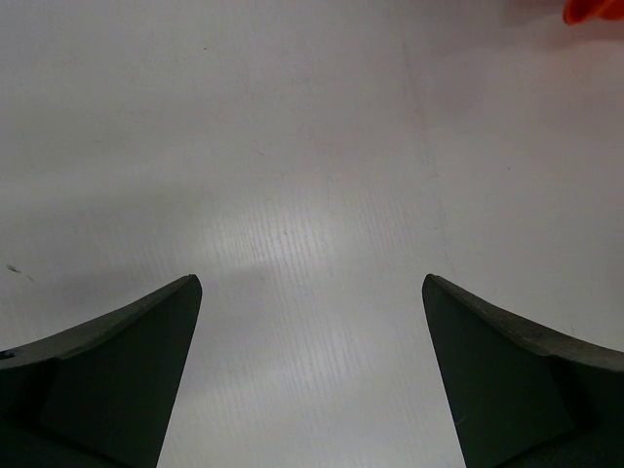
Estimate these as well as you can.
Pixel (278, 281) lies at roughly 269 millimeters from the camera.
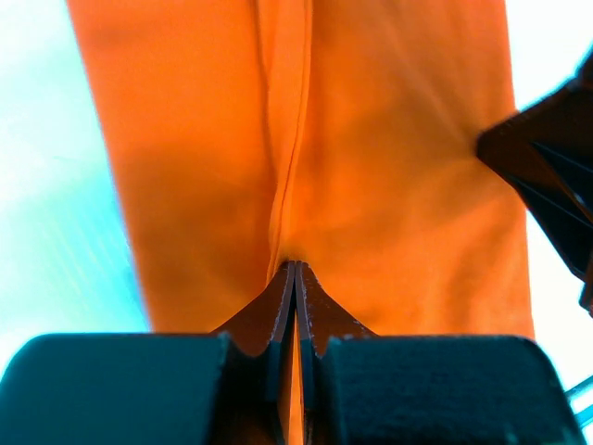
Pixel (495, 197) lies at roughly 169 millimeters from the camera.
